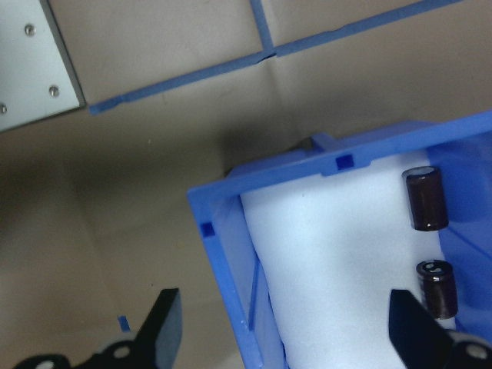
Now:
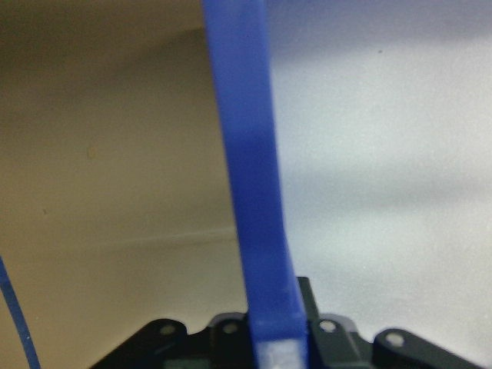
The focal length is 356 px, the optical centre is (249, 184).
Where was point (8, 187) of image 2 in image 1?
[130, 263]
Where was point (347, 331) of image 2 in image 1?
on the gripper
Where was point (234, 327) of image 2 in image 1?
on the gripper
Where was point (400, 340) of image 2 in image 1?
on the gripper
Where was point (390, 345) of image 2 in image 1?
on the gripper
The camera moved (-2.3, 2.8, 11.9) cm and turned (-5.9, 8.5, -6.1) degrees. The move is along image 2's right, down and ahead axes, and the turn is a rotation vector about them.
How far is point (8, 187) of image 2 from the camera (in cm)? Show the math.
In image 1: (130, 263)
Lens distortion: small
Without the rotation = (130, 263) rotated by (5.9, -8.5, 6.1) degrees = (64, 213)
Parallax in x = 64 - 8 = 56 px
Pixels from centre = 64 - 249 = -185 px
Depth = (focal length * move right - pixels from centre * move ahead) / parallax = (356 * (-2.3) - (-185) * 11.9) / 56 = (-818.8 - (-2201.5)) / 56 = 1382.7 / 56 = 24.7 cm
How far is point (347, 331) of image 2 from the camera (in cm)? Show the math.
In image 1: it moves with the camera, so can't triangulate
Estimated depth ~ 11.2 cm
